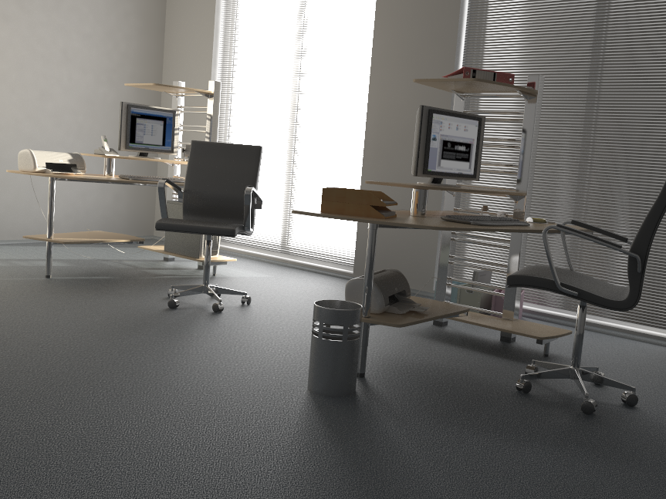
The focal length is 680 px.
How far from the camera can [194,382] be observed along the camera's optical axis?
291cm

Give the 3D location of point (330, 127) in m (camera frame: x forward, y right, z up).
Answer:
(6.03, -0.02, 1.08)

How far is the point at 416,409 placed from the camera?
277 cm

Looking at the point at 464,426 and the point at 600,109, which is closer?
the point at 464,426

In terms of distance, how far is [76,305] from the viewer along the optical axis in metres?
4.13

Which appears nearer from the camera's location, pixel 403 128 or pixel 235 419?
pixel 235 419

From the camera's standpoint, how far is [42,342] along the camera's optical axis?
3328 millimetres

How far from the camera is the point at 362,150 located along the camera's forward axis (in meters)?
5.96

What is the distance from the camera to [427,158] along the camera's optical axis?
363 cm

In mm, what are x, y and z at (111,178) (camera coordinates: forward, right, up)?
(4920, -1575, 506)

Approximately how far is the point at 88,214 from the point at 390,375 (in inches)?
187

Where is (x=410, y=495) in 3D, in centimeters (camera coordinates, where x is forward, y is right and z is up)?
(203, 23, -73)

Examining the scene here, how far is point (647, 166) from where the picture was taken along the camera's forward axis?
435 centimetres

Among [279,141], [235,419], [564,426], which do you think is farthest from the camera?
[279,141]

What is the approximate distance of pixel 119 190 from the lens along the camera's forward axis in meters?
7.20

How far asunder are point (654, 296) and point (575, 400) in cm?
169

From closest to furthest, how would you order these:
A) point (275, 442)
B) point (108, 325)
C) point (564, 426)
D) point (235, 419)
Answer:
1. point (275, 442)
2. point (235, 419)
3. point (564, 426)
4. point (108, 325)

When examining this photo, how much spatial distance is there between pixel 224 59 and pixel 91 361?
15.1 feet

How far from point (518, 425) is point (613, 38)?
9.72ft

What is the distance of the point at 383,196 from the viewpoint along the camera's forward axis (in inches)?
130

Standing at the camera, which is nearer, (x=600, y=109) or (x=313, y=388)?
(x=313, y=388)

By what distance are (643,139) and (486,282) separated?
141cm

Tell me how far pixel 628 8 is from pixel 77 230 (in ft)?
17.5
